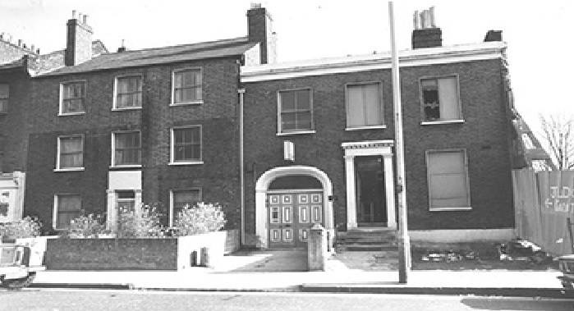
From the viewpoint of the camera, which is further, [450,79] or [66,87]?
[66,87]

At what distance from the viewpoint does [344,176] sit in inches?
765

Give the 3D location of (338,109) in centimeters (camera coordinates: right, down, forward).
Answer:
(218, -194, 1992)

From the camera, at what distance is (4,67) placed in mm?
25281

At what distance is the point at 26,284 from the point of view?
12250 mm

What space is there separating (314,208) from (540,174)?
28.6 ft

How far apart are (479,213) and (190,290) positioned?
38.4ft

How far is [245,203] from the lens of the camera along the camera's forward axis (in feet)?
66.8

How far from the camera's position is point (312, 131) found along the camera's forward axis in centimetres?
1997

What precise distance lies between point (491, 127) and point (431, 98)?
2554 mm

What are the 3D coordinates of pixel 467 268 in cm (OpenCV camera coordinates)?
(503, 315, 1314)

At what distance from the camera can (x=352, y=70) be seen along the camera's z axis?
1986 centimetres

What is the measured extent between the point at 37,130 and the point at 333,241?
16154mm

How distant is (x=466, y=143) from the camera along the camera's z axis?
18500mm

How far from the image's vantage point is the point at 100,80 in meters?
23.2

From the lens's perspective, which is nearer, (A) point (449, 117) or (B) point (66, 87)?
(A) point (449, 117)

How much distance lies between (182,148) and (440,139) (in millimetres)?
11313

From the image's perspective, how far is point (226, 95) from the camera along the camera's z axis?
836 inches

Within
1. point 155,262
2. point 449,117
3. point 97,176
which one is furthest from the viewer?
point 97,176

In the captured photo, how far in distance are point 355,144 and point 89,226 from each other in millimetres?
10682

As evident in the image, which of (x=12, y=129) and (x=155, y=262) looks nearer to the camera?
(x=155, y=262)

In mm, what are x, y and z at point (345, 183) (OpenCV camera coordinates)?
(2391, 1145, 19359)

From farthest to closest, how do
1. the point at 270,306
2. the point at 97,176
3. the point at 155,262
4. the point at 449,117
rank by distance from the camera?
the point at 97,176 → the point at 449,117 → the point at 155,262 → the point at 270,306
